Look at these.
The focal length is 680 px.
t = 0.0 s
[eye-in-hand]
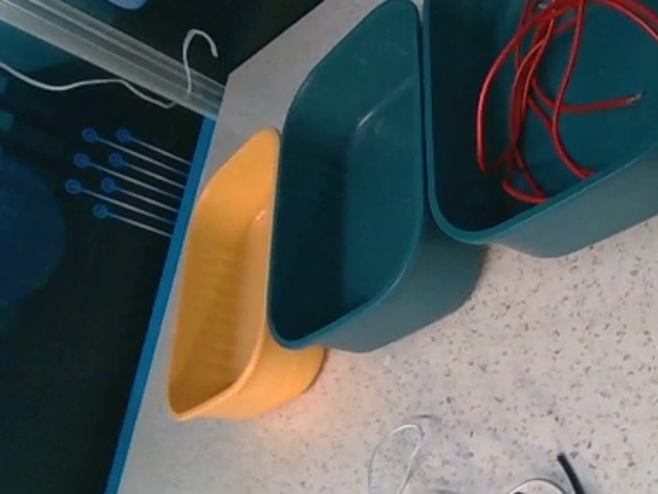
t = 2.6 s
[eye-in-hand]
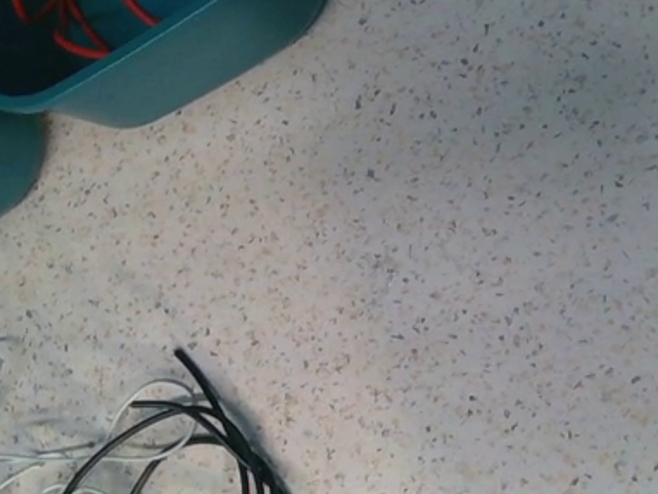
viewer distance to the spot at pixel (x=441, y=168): 27 centimeters
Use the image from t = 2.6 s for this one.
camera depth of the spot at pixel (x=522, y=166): 26 centimeters
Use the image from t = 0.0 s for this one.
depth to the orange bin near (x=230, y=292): 66 centimeters
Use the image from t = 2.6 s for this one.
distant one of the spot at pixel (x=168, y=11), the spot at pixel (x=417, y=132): the spot at pixel (x=168, y=11)
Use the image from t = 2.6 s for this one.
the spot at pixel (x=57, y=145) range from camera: 36 centimeters
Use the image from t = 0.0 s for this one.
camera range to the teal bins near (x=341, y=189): 57 centimeters
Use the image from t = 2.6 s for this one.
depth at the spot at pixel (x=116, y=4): 35 centimeters
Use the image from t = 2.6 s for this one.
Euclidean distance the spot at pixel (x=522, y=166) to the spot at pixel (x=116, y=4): 22 centimeters
